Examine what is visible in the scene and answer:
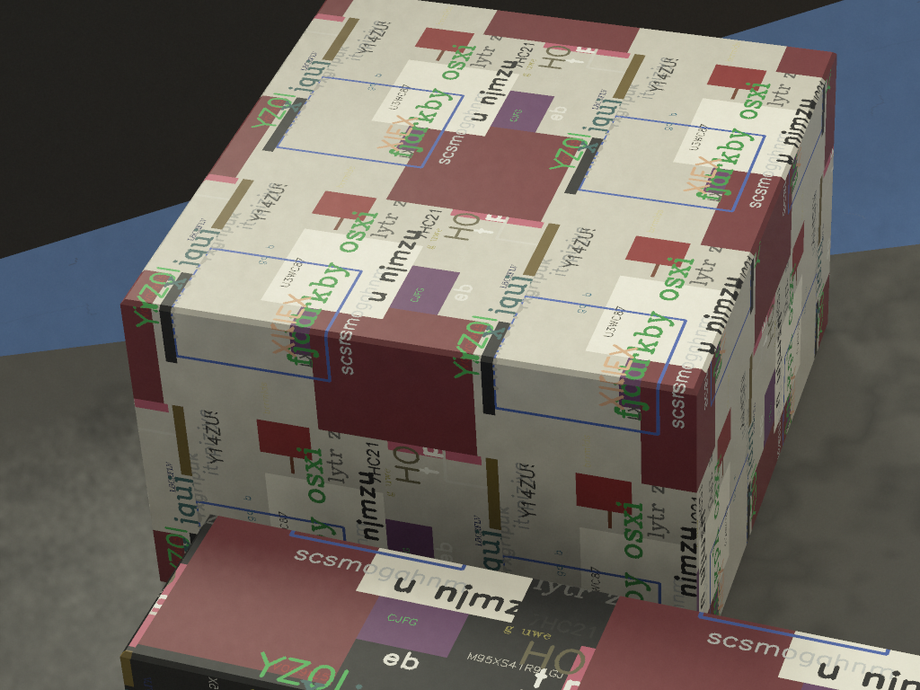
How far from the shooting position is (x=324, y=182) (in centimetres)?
57.8

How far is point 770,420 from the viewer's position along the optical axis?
0.598m

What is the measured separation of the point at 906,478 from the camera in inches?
23.93

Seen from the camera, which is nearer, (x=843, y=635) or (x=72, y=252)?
(x=843, y=635)

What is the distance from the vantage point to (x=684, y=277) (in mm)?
548

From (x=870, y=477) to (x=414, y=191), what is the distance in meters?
0.114

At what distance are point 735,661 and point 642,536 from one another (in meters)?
0.047

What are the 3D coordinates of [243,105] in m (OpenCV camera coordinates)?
(-0.066, -0.073, 0.912)

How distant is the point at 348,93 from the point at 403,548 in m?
0.098

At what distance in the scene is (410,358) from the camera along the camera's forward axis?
53.7 cm

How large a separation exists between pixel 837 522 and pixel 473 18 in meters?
0.130

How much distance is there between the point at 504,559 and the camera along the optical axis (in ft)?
1.835

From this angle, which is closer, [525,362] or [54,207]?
[525,362]

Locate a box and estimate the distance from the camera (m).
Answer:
(496, 297), 0.545 m

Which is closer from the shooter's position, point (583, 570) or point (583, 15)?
point (583, 570)

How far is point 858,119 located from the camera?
2.347ft

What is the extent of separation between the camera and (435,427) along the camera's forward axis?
1.787 feet

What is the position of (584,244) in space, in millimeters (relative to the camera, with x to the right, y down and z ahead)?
(23, -19, 557)
